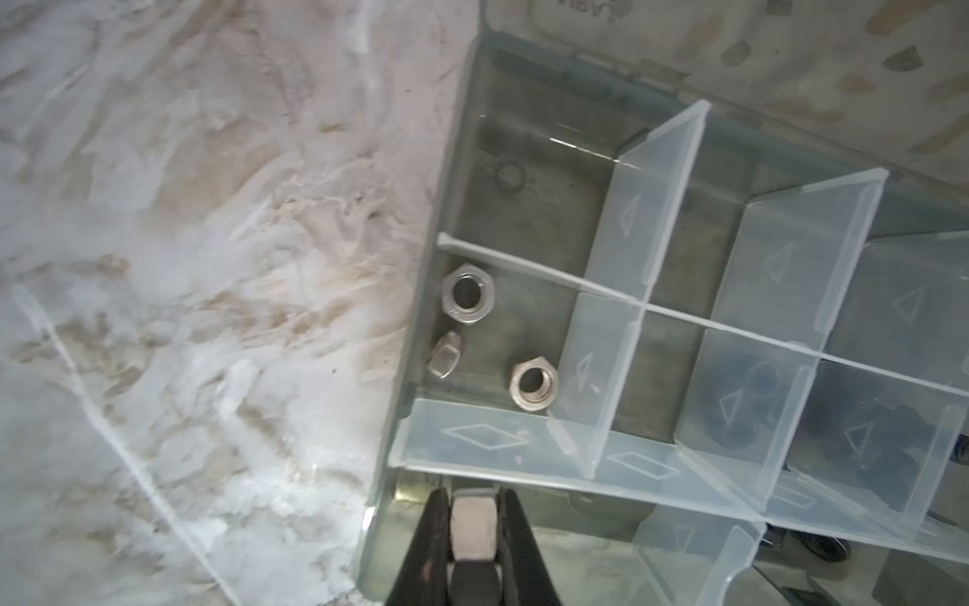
The small silver metal hex nut at x=469, y=285 is approximately 2.6 centimeters in width.
